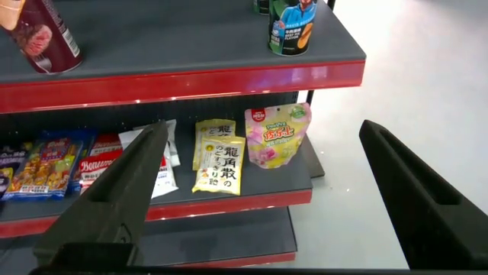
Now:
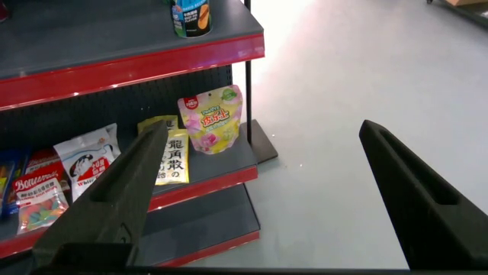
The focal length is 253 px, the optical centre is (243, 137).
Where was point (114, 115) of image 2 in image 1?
[176, 112]
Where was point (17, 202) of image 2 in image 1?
[80, 181]
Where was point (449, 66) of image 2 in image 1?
out of view
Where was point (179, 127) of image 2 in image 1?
[236, 134]
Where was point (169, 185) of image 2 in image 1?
[220, 193]
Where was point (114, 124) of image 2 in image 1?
[174, 121]
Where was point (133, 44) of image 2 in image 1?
[226, 56]
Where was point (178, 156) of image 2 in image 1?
[233, 164]
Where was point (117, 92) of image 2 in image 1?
hidden
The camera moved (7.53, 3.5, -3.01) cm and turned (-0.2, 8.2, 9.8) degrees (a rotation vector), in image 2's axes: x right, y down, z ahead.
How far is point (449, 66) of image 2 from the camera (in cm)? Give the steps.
Match in image 1: out of view, so can't triangulate
Estimated depth ≈ 208.3 cm
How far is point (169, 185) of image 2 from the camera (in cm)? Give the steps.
Match in image 1: (220, 193)
Lens distortion: small
With the camera's turn undone = (220, 193) rotated by (0.2, -8.2, -9.8) degrees = (193, 200)
Parallax in x = 193 − 169 = 24 px
Pixels from centre = 193 − 243 = -50 px
Depth = (focal length × move right − pixels from centre × move ahead) ÷ parallax = (253 × 7.53 − (-50) × (-3.01)) ÷ 24 = (1905.09 − 150.5) ÷ 24 = 1754.59 ÷ 24 = 73.1 cm
